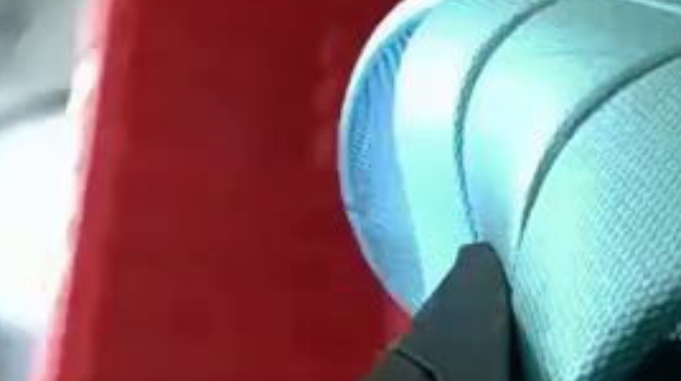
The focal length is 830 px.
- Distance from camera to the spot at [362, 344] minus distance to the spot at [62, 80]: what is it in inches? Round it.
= -82
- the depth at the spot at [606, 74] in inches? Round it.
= 4
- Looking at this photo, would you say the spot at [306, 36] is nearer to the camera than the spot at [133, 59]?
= No
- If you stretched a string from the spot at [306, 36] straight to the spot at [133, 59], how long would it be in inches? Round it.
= 4
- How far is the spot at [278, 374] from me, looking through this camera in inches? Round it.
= 17
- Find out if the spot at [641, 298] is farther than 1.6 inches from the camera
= Yes
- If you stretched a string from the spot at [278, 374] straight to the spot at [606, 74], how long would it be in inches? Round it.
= 14
